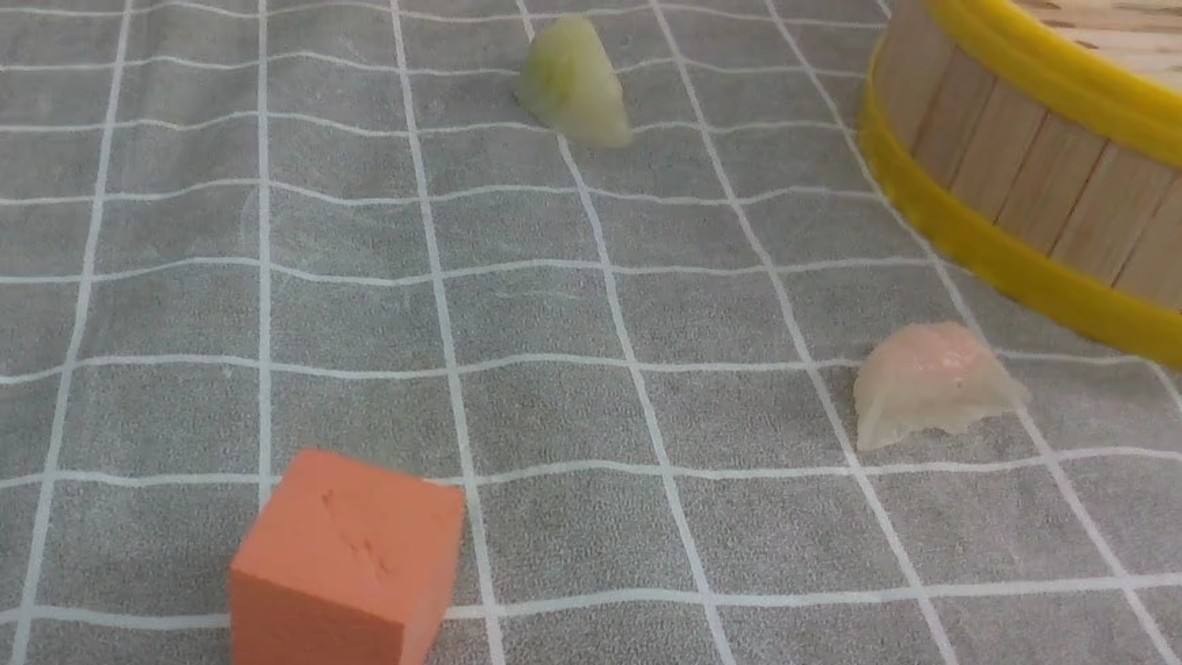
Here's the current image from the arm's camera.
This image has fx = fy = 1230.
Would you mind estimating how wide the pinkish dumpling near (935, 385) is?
0.030 m.
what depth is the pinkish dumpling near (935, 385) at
0.320 m.
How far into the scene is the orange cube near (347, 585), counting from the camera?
0.218 m.
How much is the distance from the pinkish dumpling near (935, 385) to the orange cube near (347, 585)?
0.185 m.
